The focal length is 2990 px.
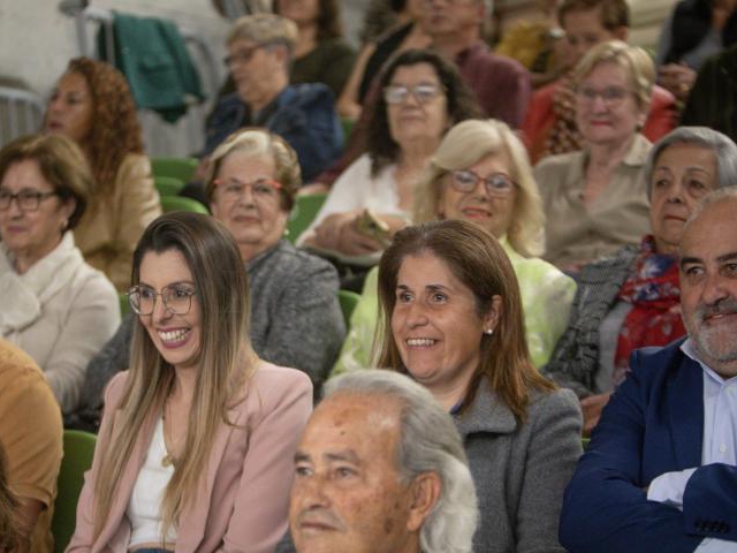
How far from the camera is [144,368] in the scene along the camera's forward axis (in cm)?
570

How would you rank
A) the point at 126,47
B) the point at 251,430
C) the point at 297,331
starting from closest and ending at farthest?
1. the point at 251,430
2. the point at 297,331
3. the point at 126,47

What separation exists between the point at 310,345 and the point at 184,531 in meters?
1.64

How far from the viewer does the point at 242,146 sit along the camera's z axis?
753cm

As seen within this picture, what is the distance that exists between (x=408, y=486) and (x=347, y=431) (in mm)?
121

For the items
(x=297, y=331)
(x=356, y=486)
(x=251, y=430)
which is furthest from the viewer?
(x=297, y=331)

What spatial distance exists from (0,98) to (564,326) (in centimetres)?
552

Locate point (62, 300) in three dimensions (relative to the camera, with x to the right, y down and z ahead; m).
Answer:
(-0.79, 0.06, 7.68)

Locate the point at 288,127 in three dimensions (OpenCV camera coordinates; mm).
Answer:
(-278, -517, 10364)

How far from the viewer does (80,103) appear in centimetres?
982

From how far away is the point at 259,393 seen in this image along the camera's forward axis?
5.47 meters

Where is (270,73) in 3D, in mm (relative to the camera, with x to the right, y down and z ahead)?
(-353, -729, 10715)

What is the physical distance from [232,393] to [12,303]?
232 cm

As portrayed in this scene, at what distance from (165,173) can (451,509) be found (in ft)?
23.4

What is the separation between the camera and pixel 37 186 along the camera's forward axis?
25.7 ft

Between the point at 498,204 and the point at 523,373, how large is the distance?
185cm

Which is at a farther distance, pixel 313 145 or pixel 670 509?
pixel 313 145

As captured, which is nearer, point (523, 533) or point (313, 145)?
point (523, 533)

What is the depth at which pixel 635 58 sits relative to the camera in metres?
8.46

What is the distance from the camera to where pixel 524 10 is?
14.3m

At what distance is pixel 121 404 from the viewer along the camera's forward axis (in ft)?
18.6

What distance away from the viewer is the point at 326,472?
4.37 meters

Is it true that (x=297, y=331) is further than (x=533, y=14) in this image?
No
